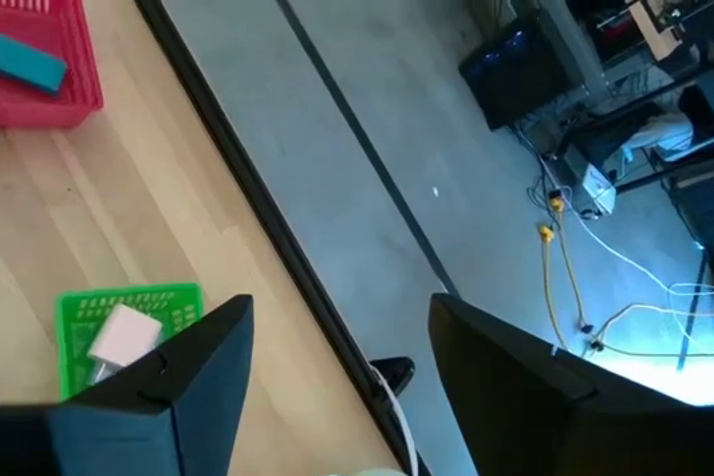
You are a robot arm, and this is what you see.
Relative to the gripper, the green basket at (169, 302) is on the left.
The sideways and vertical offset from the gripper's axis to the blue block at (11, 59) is 28cm to the left and 7cm up.
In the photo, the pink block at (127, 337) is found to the left of the gripper.
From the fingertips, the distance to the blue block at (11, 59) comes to 43cm.
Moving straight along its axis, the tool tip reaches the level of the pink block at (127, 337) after 20cm.
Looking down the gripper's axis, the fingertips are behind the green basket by 24cm.
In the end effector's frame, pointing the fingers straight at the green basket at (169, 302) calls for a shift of 13cm to the left and 13cm down.
